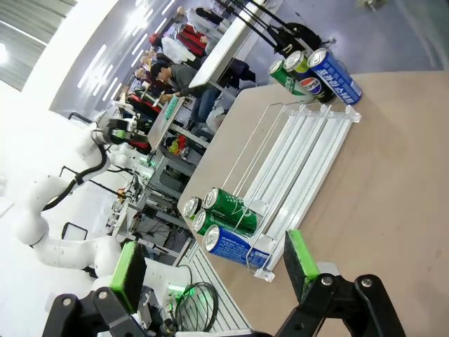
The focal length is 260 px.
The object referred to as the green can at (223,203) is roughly 128 mm long.
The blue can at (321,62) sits 429 mm from the camera.
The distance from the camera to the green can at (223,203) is 507 mm.
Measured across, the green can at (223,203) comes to 51 mm.
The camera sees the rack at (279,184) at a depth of 577 mm.
